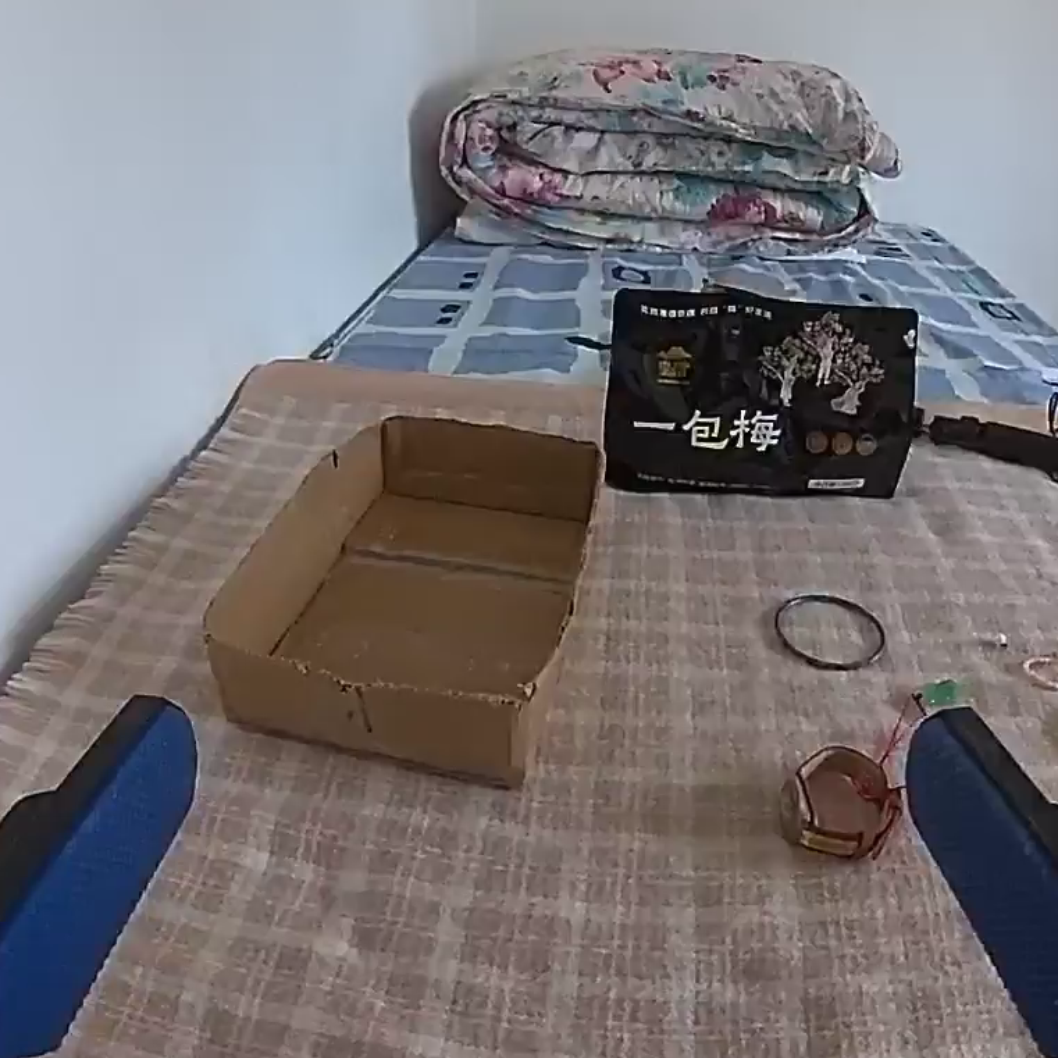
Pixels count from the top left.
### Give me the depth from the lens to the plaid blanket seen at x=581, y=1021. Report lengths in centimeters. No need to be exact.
28 centimeters

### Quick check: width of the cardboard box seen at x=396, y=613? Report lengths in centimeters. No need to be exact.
19 centimeters

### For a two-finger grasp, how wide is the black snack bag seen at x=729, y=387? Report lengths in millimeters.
147 millimeters

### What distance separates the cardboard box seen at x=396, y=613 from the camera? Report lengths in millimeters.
501 millimeters

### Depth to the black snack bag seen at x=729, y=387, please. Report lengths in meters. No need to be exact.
0.62 meters

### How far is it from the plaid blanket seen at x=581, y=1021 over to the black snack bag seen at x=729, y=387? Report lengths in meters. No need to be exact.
0.45 meters

